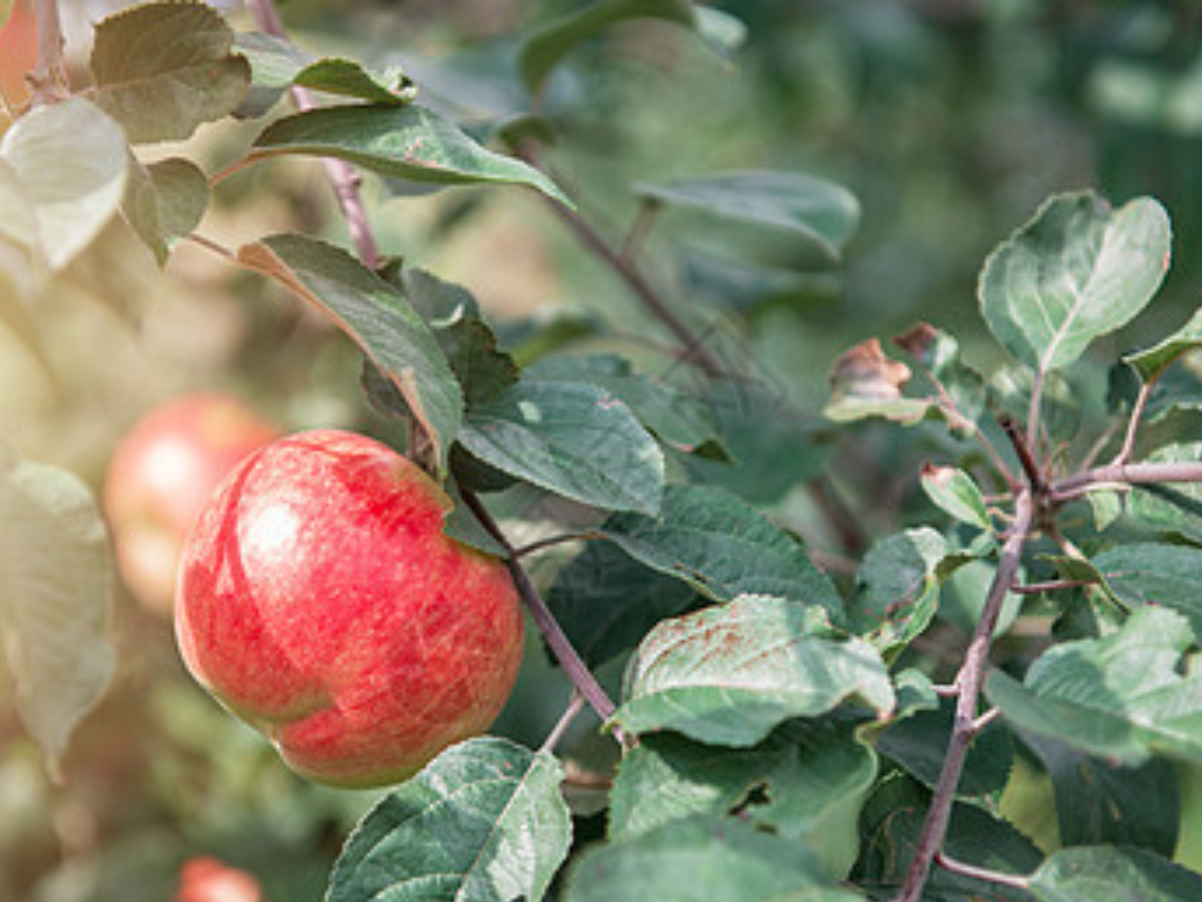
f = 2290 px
Would you mind estimating how wide the red apple at (344, 610) is?
A: 3.0 inches
B: 1.0 inches
C: 1.7 inches
A

For the log: distance between the red apple at (344, 610) and the green leaf at (33, 575)?
A: 2.8 inches
B: 4.2 inches
A

